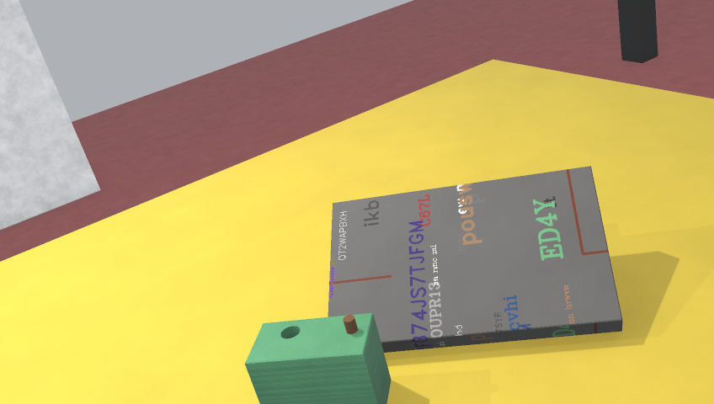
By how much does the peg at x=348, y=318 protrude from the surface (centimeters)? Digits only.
0.7

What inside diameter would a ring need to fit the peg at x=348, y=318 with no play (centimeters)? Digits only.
0.6

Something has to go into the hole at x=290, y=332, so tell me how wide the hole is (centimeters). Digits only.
1.0

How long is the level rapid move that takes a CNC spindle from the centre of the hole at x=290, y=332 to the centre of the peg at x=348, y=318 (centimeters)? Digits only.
3.3

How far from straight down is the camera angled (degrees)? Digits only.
65

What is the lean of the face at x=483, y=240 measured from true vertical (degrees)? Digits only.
60

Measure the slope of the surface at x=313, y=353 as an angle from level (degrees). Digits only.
2

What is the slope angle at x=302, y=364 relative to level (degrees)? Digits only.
90

